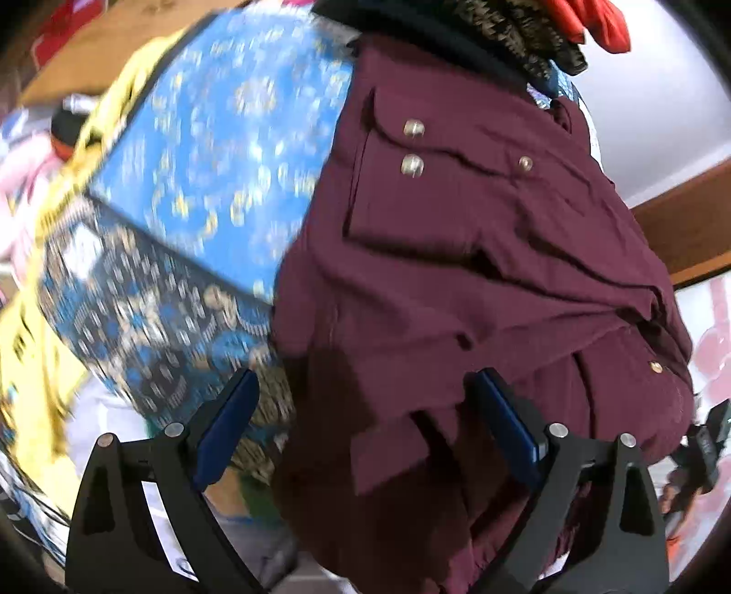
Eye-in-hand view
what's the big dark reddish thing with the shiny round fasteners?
it looks like a shirt with flap pockets.
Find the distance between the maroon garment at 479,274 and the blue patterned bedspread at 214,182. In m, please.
about 0.144 m
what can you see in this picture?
maroon shirt, blue patterned fabric, yellow cloth, black gripper fingers
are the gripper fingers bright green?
no, they're black
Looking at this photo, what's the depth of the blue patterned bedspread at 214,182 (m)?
about 0.119 m
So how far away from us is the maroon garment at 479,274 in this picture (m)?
about 0.136 m
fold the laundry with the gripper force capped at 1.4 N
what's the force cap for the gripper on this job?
the gripper force is capped at 1.4 N.
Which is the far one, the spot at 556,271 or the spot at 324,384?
the spot at 556,271
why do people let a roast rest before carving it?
resting helps the meat hold onto its juices when you slice it.
